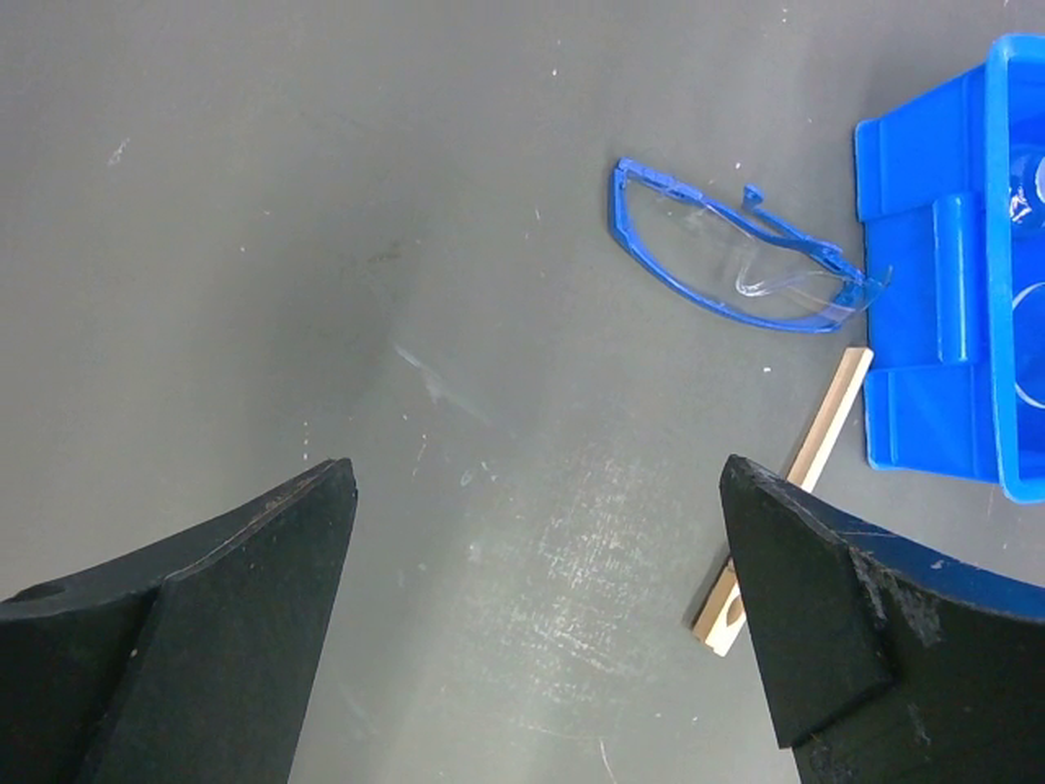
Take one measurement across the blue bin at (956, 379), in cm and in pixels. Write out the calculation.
Actual size ≈ 18.0 cm
Opposite edges: (950, 82), (950, 474)
Apparent size = 474 - 82 = 392 px
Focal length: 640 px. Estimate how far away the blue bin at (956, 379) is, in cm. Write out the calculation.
Depth = focal length · actual size / apparent size = 640 · 18.0 / 392 = 29.4 cm
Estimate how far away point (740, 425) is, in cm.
33.0
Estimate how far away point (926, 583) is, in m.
0.077
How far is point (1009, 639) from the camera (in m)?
0.058
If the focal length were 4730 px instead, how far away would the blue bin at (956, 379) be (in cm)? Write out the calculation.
Depth = focal length · actual size / apparent size = 4730 · 18.0 / 392 = 217.2 cm
